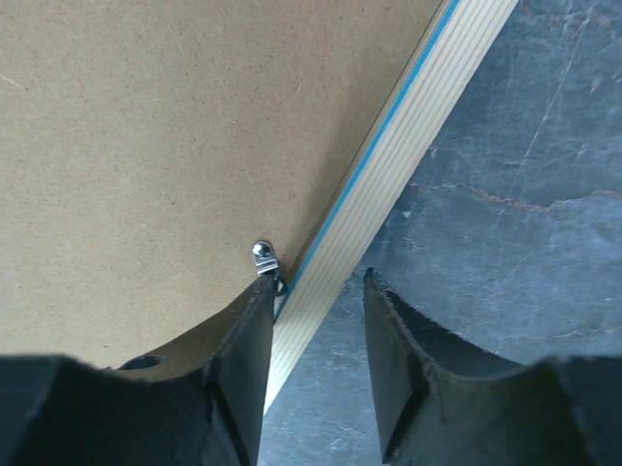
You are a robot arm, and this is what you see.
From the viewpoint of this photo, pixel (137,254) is 0.152 meters away.
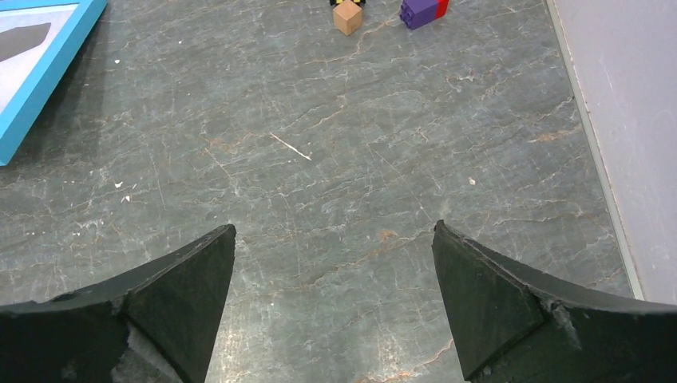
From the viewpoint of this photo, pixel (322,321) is 0.379 meters away.
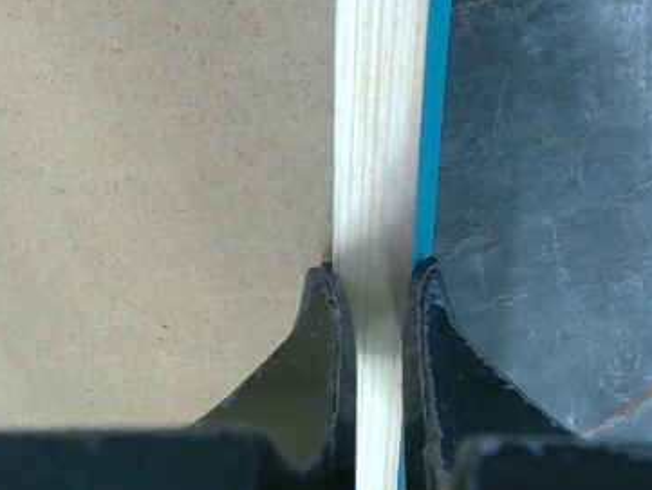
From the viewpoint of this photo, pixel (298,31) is 0.165 meters away.
